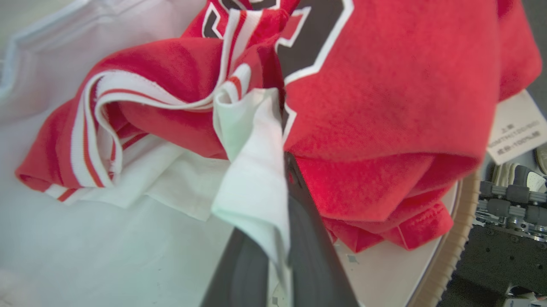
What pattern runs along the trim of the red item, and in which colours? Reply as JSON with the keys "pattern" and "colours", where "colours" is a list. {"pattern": "stripes", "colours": ["red", "white"]}
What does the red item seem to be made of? It seems to be made of soft fabric.
Which has more distance from the camera: the spot at column 83, row 82 or the spot at column 427, row 249? spot at column 427, row 249
checking depth order, the spot at column 83, row 250 or the spot at column 495, row 260 nearer the camera? spot at column 83, row 250
What's the distance to the liner sheet @ column 85, row 238 from the camera position in cm? 12.4
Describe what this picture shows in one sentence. A dark gripper holds a piece of white cloth above a red garment with white striped trim and black markings, which lies crumpled in a round, pale-lined container.
